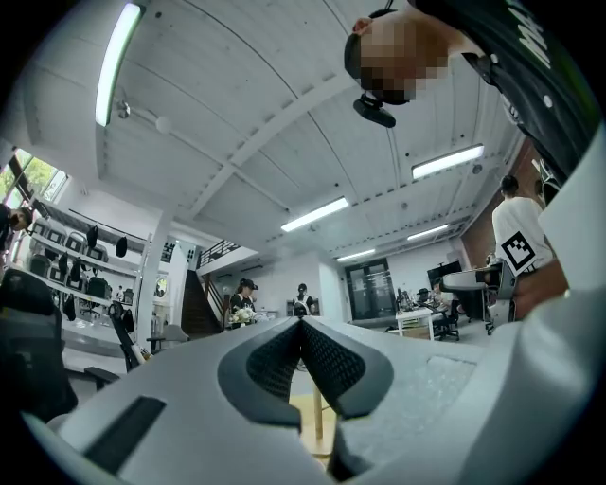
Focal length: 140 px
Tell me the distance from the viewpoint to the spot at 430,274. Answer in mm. The camera is 4277 mm from the spot at 430,274.
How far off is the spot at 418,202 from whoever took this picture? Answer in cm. Approximately 266 cm.
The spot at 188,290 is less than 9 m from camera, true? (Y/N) Y.
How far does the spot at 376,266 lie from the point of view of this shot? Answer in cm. Depth: 557 cm.
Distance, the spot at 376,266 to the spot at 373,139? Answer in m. Just about 5.14 m.
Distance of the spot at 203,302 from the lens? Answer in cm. About 498 cm from the camera.
